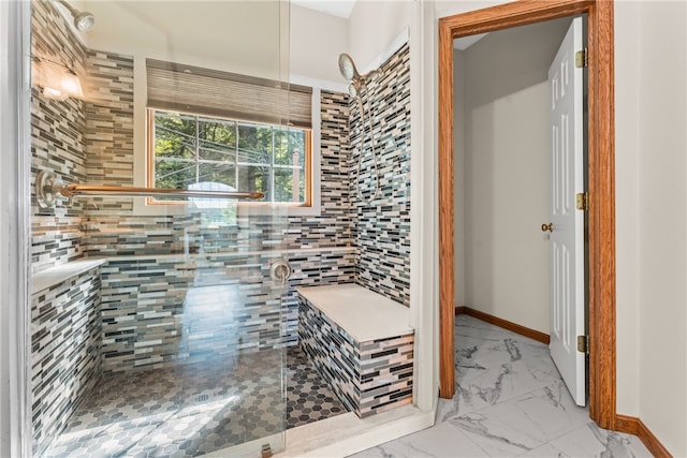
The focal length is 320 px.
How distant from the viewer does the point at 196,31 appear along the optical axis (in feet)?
5.05

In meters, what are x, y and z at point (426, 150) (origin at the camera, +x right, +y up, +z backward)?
(0.37, 0.35, -1.45)

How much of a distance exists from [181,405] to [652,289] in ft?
6.10

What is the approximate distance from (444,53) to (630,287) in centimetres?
132

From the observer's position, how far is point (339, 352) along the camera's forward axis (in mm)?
1584

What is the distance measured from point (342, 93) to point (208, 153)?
59.8 inches

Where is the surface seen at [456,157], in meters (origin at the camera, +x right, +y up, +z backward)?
(1.06, 0.68, -3.04)

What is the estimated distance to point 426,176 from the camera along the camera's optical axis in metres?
1.45

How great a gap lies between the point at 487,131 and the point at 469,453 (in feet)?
7.92

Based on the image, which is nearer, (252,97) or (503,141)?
(252,97)

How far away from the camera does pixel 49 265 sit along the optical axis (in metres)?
1.08

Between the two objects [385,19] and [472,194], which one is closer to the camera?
[385,19]

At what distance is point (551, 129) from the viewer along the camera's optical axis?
1.96m

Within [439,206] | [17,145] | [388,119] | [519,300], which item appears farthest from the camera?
[519,300]

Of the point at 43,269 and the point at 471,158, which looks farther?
the point at 471,158

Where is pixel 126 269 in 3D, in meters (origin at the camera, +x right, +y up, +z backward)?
(-0.88, -0.16, -1.30)

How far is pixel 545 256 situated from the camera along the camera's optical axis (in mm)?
2355

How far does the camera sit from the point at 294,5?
2.43m

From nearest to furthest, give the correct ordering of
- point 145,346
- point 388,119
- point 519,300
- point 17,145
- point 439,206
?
point 17,145 → point 145,346 → point 439,206 → point 388,119 → point 519,300

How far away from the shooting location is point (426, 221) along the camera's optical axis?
1448mm

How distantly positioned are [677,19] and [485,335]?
207cm

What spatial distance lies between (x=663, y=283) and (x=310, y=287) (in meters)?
1.85

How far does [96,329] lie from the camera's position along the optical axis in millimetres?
1274
